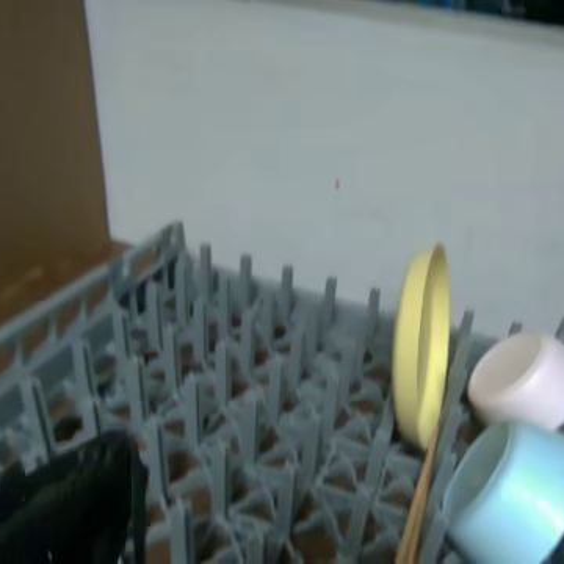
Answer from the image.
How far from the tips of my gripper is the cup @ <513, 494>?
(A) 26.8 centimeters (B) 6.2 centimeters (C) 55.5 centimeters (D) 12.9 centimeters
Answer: (A) 26.8 centimeters
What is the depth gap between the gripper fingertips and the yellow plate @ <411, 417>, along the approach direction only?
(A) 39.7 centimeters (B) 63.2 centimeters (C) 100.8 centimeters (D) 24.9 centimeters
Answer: (D) 24.9 centimeters
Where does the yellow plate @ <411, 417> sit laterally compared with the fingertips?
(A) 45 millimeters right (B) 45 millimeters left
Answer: (A) 45 millimeters right
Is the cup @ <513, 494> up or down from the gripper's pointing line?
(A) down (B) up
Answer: (A) down
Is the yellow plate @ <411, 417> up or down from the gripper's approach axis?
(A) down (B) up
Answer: (A) down
